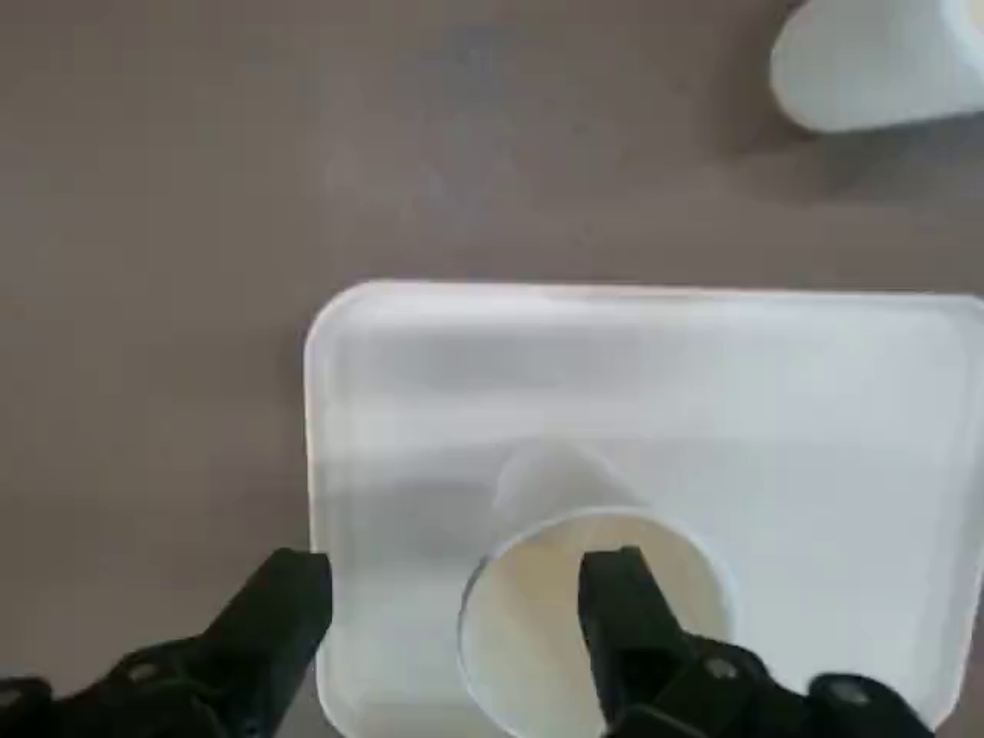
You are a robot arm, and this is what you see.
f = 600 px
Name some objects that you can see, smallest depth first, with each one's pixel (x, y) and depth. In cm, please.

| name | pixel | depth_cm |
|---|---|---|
| white cup | [838, 65] | 19.2 |
| white plastic tray | [826, 449] | 26.6 |

